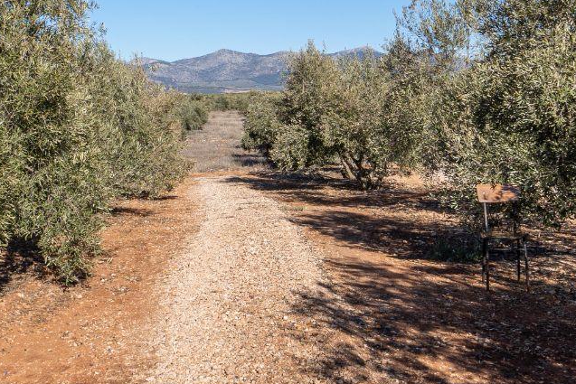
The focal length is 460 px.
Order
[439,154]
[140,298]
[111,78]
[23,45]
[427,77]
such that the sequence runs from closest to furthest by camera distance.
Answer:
[23,45] → [140,298] → [439,154] → [111,78] → [427,77]

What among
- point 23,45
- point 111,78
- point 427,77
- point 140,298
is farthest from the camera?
point 427,77

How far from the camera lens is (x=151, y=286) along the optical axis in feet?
55.4

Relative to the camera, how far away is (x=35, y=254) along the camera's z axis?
61.6 ft

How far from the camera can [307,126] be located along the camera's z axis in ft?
120

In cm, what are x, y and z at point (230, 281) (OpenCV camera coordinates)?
(-224, 322, 1736)

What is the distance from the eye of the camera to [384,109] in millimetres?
32565

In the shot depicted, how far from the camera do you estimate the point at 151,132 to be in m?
28.5

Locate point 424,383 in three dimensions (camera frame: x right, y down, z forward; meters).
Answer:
(2.77, 3.97, 10.76)

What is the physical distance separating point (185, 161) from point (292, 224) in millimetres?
12242

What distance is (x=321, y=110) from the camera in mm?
35222

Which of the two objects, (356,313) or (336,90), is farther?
(336,90)

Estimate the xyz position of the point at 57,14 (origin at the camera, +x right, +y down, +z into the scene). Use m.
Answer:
(-8.93, -6.87, 16.29)

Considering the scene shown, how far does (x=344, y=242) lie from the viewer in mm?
22507

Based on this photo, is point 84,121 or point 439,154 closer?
point 84,121

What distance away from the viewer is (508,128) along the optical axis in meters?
16.9

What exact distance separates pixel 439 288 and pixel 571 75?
305 inches

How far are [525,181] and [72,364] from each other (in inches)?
554

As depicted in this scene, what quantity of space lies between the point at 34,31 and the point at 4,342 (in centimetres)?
1052

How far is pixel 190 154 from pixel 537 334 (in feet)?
205

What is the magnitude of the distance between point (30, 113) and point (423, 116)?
2119 centimetres

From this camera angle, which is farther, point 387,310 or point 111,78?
point 111,78

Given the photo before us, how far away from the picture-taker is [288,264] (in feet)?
62.7
